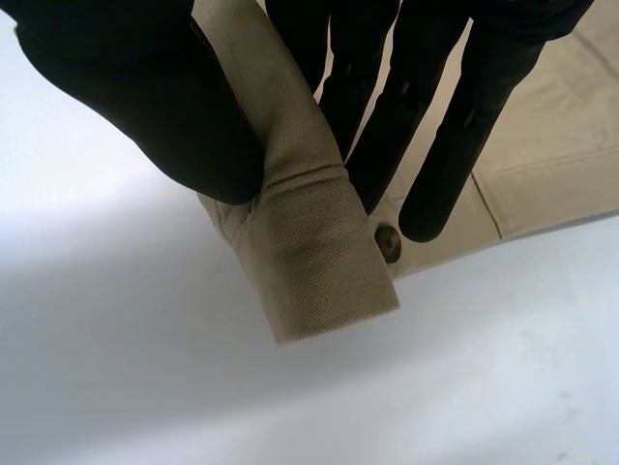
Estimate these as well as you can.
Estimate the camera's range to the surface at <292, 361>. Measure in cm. 21 centimetres
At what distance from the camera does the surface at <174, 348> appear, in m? 0.20 metres
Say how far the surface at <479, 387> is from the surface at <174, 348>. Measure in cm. 17 centimetres
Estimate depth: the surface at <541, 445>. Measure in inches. 9 inches
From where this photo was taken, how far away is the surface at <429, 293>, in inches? 9 inches
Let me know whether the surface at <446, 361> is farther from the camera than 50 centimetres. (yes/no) no
